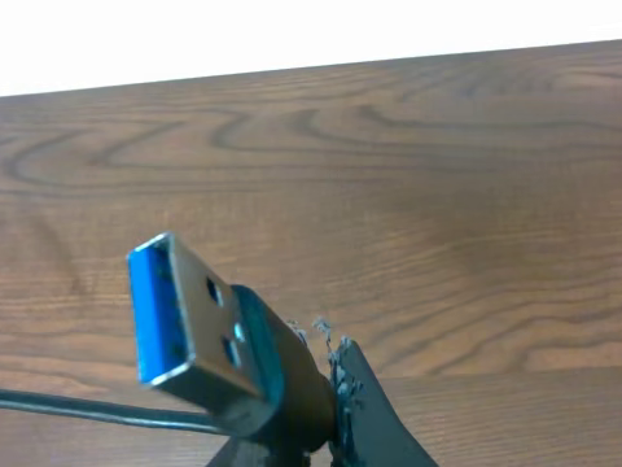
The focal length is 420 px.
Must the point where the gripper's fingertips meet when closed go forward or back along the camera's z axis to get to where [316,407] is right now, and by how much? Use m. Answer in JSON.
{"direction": "back", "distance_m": 0.026}

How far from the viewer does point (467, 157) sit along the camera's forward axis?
0.43 meters

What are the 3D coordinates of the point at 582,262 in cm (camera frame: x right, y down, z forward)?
(24.9, 2.7, 37.9)

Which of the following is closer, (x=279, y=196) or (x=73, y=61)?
(x=279, y=196)

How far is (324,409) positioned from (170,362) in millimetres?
29

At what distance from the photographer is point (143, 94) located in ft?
1.65

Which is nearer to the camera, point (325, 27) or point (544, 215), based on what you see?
point (544, 215)

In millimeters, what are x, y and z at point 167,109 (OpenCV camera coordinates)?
(-167, -145, 491)

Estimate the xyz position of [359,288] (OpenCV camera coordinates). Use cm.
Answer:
(4.5, 5.1, 39.0)

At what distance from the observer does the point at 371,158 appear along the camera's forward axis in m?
0.44

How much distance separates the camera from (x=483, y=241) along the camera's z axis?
1.296 ft

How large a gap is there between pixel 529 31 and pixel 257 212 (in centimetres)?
36.0

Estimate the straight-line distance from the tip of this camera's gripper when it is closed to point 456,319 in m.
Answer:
0.31

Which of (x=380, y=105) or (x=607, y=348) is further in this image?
(x=380, y=105)

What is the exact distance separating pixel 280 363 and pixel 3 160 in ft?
1.82

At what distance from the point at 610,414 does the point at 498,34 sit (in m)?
0.39

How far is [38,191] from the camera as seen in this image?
465 mm

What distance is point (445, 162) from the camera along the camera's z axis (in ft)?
1.41

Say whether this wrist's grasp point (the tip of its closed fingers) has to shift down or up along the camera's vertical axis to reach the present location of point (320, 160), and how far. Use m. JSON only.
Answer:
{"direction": "up", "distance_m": 0.112}

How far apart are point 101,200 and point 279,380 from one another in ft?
1.48

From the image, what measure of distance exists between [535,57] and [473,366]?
0.35m

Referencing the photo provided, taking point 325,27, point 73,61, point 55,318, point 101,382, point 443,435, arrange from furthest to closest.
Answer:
point 73,61 > point 325,27 > point 55,318 > point 101,382 > point 443,435

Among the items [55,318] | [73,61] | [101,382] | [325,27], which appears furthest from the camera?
[73,61]

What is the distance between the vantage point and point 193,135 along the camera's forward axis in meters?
0.47

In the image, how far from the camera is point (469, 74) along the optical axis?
47.0cm

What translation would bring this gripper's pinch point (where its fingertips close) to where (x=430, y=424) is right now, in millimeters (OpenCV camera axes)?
(97, 122, 247)

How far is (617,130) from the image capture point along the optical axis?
0.43 m
